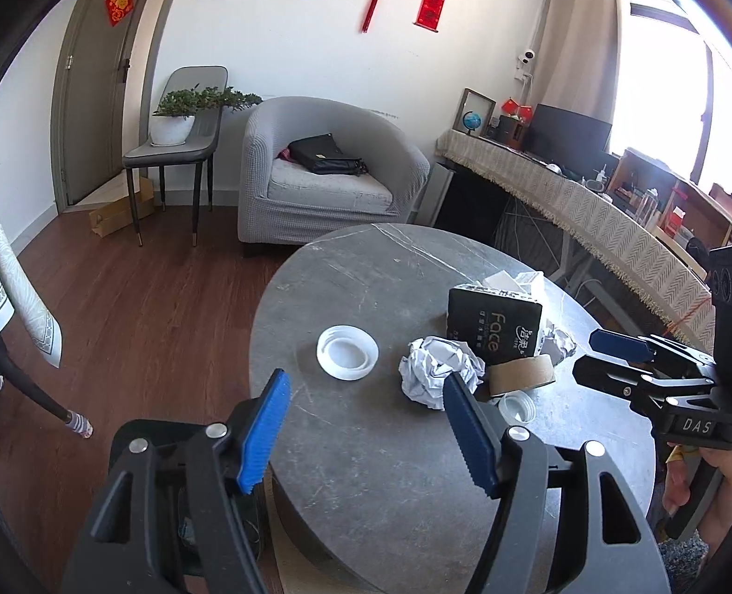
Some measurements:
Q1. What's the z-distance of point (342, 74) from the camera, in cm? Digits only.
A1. 116.6

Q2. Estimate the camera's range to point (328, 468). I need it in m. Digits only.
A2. 0.129

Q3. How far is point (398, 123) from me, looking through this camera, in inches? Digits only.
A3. 55.9

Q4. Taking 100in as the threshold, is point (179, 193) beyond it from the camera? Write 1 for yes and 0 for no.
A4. 0

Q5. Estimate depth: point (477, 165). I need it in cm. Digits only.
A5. 128.1

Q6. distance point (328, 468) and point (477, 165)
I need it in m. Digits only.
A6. 1.505

